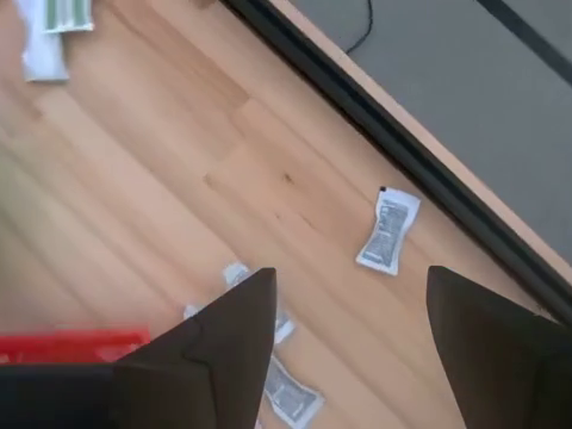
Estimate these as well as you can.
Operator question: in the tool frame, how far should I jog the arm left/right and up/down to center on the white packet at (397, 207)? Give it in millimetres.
47 millimetres to the right, 39 millimetres down

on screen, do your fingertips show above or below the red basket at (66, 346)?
above

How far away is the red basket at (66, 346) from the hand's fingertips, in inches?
about 8.0 inches

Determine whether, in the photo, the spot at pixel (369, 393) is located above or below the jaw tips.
below

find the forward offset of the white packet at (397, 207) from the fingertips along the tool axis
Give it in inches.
about 6.9 inches

